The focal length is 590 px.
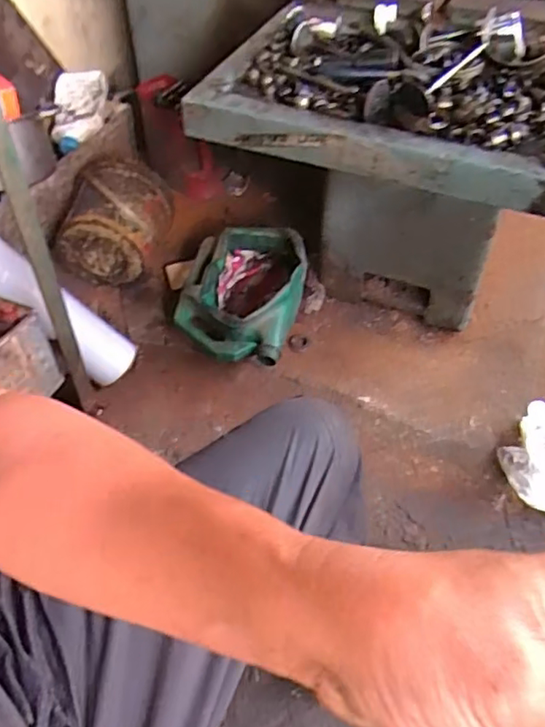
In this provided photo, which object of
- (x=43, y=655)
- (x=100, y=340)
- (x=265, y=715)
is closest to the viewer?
(x=43, y=655)

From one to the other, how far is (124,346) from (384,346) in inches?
20.06

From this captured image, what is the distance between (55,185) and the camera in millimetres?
1304

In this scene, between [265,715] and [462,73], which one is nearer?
[462,73]

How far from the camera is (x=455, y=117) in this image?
571 millimetres

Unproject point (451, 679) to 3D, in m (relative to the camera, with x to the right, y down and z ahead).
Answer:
(0.050, 0.088, 0.160)

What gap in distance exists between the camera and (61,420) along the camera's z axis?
28.5cm

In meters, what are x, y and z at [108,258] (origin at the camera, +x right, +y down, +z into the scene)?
(-0.330, -0.214, 1.216)

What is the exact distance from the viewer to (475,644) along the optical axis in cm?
16.0

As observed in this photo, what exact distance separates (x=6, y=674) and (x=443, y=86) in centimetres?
63.2

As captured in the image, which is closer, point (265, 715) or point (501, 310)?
point (265, 715)

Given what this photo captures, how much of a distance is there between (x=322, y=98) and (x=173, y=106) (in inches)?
34.36

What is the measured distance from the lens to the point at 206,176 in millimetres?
1458

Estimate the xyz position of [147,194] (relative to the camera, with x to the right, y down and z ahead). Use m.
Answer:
(-0.254, -0.348, 1.228)

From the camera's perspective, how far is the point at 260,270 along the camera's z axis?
4.064ft

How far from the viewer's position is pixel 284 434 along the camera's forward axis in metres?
0.527

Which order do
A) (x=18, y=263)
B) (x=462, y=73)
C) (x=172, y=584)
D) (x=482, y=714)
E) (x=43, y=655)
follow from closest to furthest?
(x=482, y=714) < (x=172, y=584) < (x=43, y=655) < (x=462, y=73) < (x=18, y=263)

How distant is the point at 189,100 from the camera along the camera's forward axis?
2.033 ft

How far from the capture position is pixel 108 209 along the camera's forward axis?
1168 millimetres

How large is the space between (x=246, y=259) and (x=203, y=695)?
37.31 inches

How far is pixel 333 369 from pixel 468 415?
0.887ft

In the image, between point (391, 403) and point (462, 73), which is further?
point (391, 403)

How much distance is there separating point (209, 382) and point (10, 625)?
775mm
